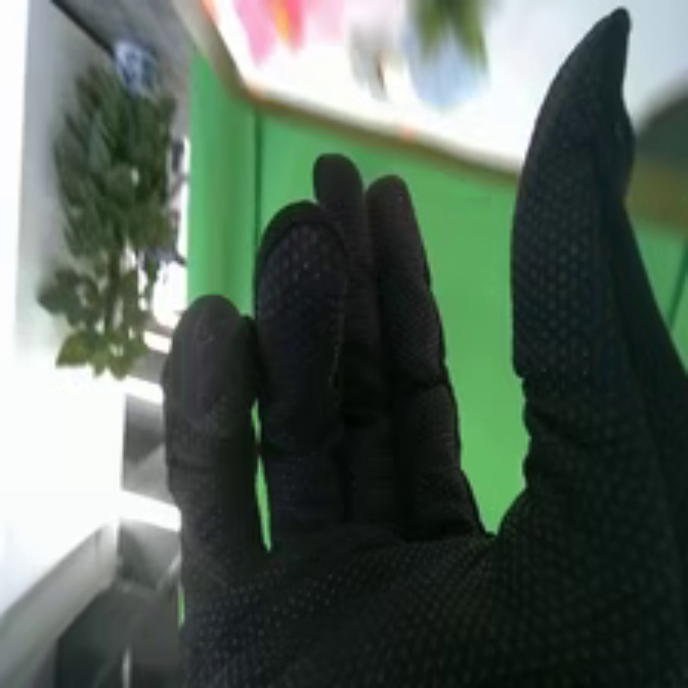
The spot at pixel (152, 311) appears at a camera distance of 2.8 m.
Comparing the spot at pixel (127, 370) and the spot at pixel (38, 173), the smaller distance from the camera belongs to the spot at pixel (38, 173).
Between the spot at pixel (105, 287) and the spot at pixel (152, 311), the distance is 0.3 m.
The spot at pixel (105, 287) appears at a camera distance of 2.5 m.
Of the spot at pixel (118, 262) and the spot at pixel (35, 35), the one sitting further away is the spot at pixel (118, 262).
